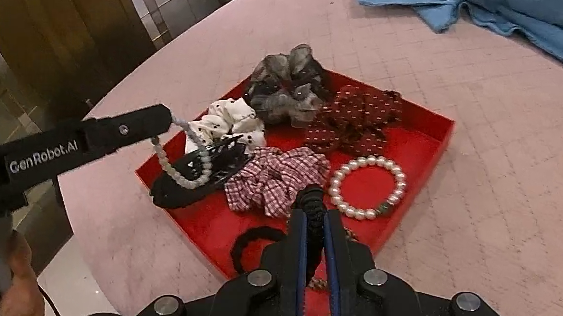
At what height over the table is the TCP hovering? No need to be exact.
approx. 13 centimeters
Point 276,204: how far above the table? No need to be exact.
approx. 4 centimeters
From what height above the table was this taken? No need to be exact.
approx. 25 centimeters
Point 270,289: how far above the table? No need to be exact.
approx. 17 centimeters
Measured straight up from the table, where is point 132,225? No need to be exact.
approx. 0 centimeters
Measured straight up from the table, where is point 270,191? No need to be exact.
approx. 4 centimeters
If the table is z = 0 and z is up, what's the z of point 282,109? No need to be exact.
approx. 4 centimeters
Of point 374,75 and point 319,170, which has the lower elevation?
point 374,75
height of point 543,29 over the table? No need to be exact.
approx. 3 centimeters
